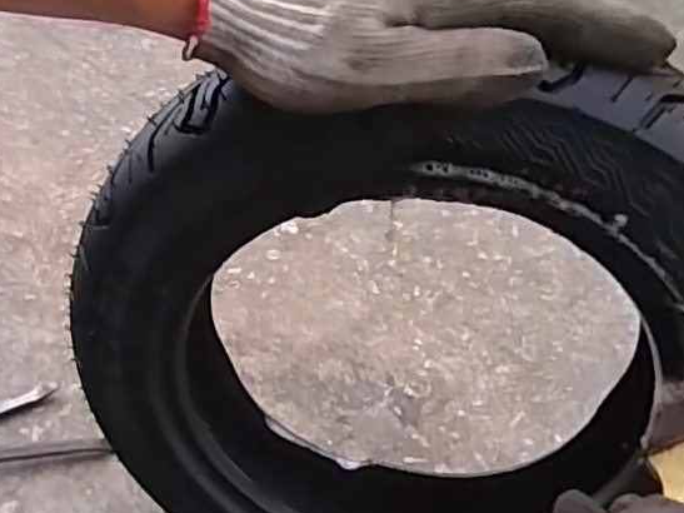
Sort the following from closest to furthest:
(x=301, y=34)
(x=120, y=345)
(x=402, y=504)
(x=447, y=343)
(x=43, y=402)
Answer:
(x=301, y=34), (x=120, y=345), (x=402, y=504), (x=43, y=402), (x=447, y=343)

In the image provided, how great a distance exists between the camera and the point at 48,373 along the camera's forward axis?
63.2 cm

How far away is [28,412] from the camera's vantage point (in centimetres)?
60.6

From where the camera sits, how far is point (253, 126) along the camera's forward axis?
1.050 feet

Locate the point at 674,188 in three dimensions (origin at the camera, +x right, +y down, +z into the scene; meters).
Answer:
(0.128, -0.025, 0.314)

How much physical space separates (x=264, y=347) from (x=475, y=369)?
190mm

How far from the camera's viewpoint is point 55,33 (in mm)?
1023

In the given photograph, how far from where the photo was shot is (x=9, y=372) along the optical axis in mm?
636

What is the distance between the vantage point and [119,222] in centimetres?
35.6

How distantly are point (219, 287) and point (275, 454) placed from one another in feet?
0.83

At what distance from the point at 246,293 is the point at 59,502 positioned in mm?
261

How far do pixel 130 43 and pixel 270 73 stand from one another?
2.670 ft

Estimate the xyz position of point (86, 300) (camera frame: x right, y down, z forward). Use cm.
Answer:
(-14.0, 2.4, 38.5)

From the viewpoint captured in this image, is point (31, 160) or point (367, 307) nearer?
point (367, 307)

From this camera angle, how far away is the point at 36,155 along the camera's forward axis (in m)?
0.84

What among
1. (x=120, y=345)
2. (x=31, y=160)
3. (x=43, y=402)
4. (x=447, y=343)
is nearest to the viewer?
(x=120, y=345)

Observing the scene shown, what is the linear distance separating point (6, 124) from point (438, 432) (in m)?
0.64

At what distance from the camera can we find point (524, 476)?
49.4 centimetres

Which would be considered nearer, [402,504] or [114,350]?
[114,350]

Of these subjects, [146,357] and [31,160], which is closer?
[146,357]

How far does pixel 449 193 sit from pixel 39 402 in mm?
445

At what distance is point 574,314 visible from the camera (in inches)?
28.70

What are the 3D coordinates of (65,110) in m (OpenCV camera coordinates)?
(-0.350, -0.184, 0.902)
